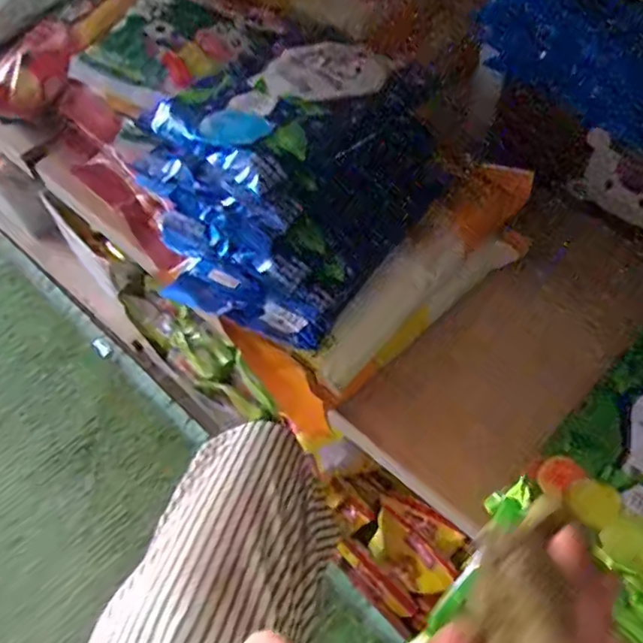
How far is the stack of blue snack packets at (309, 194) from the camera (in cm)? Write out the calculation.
Endpoints: (135, 178), (448, 178)
Physical size: about 22.9 cm
Apparent size = 448 - 135 = 313 px
Focal length: about 600 px
Depth = focal length * physical size / apparent size = 600 * 22.9 / 313 = 43.9 cm
